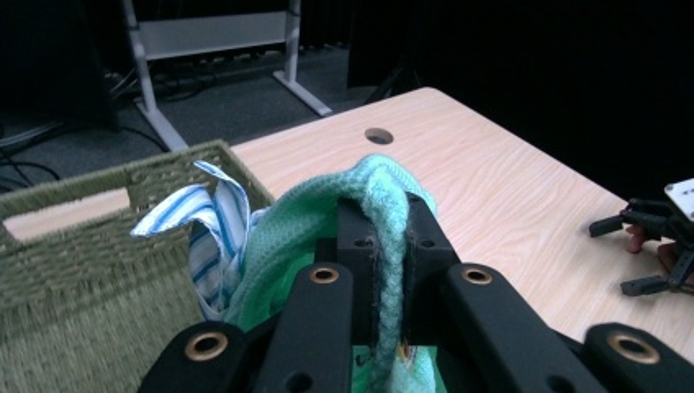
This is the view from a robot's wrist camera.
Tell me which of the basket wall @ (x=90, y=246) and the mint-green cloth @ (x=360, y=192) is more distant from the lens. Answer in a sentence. Between the mint-green cloth @ (x=360, y=192) and the basket wall @ (x=90, y=246), the one that lies farther from the camera is the basket wall.
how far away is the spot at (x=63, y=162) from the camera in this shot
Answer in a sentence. From the look of it, the spot at (x=63, y=162) is 1.357 metres from the camera.
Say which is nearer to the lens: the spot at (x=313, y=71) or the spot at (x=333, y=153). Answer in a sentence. In the depth comparison of the spot at (x=313, y=71) and the spot at (x=333, y=153), the closer one is the spot at (x=333, y=153).
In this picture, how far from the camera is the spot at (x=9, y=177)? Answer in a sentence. In camera coordinates, the spot at (x=9, y=177) has a depth of 1.265 metres.
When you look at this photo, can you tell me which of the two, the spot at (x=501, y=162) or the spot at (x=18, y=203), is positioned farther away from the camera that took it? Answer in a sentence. Ranking the spot at (x=501, y=162) and the spot at (x=18, y=203) by depth, the farther comes out as the spot at (x=501, y=162).
